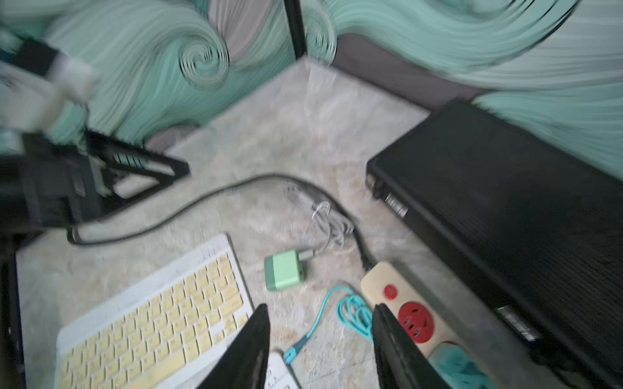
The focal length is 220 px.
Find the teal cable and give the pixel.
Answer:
(350, 313)

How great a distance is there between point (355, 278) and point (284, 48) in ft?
1.969

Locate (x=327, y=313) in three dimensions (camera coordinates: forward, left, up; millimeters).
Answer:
(276, -13, -142)

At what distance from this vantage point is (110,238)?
0.374 metres

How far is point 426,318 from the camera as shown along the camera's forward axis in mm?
235

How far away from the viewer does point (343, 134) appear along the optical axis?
0.435m

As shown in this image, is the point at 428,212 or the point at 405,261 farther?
the point at 405,261

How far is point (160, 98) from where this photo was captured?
1.573ft

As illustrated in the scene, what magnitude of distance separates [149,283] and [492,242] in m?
0.449

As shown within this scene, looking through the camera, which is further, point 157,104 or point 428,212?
point 157,104

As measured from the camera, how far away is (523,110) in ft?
1.156

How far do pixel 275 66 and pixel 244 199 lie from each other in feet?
1.398

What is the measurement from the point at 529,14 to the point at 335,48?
0.372 metres

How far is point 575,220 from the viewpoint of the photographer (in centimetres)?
23.7

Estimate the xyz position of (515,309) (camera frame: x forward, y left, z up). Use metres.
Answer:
(0.209, -0.190, -0.105)

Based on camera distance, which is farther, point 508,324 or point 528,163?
point 528,163

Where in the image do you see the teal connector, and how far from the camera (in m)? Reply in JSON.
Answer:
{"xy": [291, 353], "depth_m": 0.255}

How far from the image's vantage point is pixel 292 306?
28.5 cm

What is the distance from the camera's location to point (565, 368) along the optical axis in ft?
0.621
